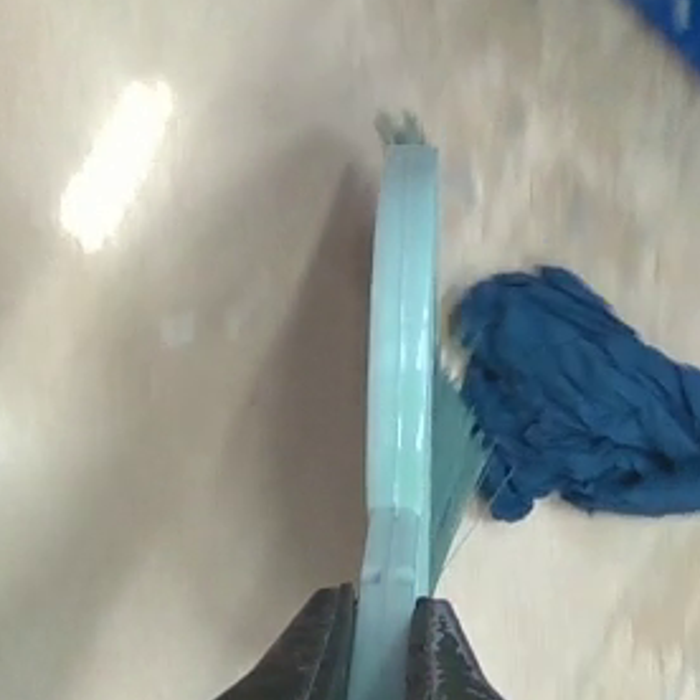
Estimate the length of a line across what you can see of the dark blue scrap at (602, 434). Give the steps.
True size ≈ 6.0 cm
Edge pixels: (600, 296), (604, 509)
Size in the image = √((604 - 600)² + (509 - 296)²) = 213 px
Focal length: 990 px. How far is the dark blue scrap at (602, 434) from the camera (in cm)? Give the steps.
Depth = focal length × true size / size in the image = 990 × 6.0 / 213 = 27.9 cm
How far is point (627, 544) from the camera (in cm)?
29.2
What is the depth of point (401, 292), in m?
0.163
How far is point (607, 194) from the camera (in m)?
0.295
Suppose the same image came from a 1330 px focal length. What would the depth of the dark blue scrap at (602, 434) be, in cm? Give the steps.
Depth = focal length × true size / size in the image = 1330 × 6.0 / 213 = 37.5 cm
